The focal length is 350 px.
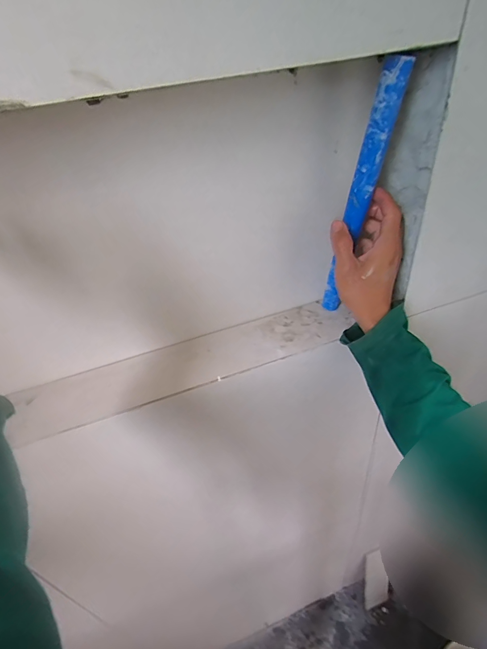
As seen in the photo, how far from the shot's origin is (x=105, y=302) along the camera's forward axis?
0.415 meters

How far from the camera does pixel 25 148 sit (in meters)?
0.321

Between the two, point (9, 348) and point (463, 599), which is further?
point (463, 599)

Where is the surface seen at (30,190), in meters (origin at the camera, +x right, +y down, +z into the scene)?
(-0.208, -0.131, 0.338)

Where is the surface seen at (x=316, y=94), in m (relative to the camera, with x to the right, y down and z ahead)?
(0.075, -0.235, 0.354)

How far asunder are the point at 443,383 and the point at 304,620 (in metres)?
1.198

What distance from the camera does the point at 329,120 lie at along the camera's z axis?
37.7 cm

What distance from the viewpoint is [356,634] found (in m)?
1.139

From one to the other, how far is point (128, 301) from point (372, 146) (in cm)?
32.0

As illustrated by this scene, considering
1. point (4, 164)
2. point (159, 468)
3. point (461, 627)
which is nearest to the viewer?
point (4, 164)

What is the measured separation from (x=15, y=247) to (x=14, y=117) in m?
0.118

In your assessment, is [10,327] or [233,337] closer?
[10,327]

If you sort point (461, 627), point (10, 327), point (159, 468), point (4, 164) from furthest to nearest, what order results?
point (461, 627)
point (159, 468)
point (10, 327)
point (4, 164)

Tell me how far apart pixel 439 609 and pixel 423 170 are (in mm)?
1379

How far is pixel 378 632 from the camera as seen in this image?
114.1 cm

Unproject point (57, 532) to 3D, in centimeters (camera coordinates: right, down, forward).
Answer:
(-28.4, 31.8, 52.8)

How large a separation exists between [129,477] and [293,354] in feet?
0.932

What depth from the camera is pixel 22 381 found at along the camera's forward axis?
398 mm

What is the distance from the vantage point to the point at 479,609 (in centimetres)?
108.1

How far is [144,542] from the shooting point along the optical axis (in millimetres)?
587

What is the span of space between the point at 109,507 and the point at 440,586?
1191mm

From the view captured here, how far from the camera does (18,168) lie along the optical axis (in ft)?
1.067

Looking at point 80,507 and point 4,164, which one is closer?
point 4,164
